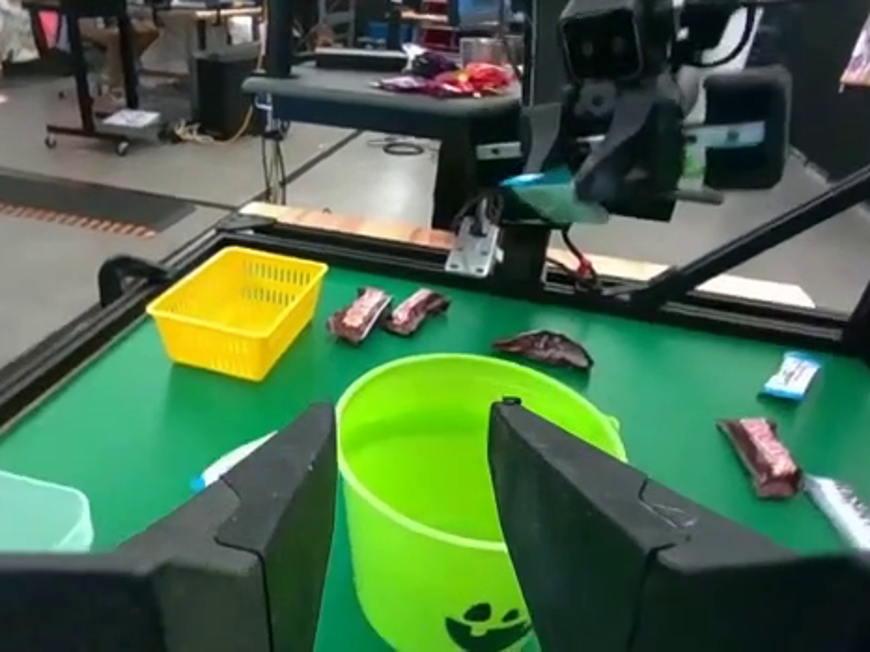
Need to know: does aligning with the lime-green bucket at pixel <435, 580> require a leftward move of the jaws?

No.

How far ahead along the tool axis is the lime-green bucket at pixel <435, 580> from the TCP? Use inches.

Close to 4.5 inches.

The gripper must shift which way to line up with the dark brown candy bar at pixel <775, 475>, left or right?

Confirmed: right.

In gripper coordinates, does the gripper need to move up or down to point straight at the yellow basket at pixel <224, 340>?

In the gripper's frame, pointing straight at the yellow basket at pixel <224, 340> requires the gripper to move down.

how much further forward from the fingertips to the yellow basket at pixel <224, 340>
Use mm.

Roughly 369 millimeters.

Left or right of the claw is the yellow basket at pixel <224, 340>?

My answer: left.

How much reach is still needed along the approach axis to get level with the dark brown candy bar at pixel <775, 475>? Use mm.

Something like 273 millimeters.

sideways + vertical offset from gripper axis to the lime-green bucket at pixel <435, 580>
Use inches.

Go 0.9 inches to the right and 5.6 inches down.

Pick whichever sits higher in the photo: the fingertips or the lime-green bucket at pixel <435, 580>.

In the photo, the fingertips appear higher than the lime-green bucket at pixel <435, 580>.

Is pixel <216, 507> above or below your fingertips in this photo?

In the photo, pixel <216, 507> is below the fingertips.

